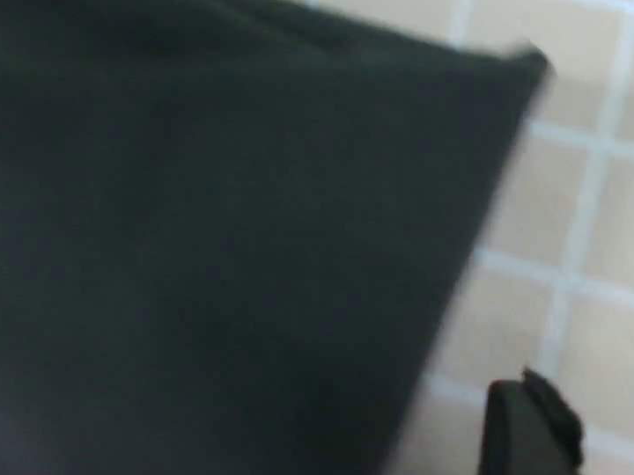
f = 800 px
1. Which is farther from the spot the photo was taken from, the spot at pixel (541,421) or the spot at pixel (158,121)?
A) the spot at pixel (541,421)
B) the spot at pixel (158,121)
B
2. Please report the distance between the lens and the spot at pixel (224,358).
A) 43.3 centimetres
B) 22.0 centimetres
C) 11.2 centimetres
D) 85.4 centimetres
B
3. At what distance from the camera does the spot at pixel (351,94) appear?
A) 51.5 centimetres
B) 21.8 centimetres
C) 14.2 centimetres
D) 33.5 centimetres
B
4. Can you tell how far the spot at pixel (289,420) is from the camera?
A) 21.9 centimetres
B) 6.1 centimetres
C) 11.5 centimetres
A
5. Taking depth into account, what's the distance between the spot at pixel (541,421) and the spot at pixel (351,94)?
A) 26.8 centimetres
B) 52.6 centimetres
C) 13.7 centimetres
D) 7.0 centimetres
C
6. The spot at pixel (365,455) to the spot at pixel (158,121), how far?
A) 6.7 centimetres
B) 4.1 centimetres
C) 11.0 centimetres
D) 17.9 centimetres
C
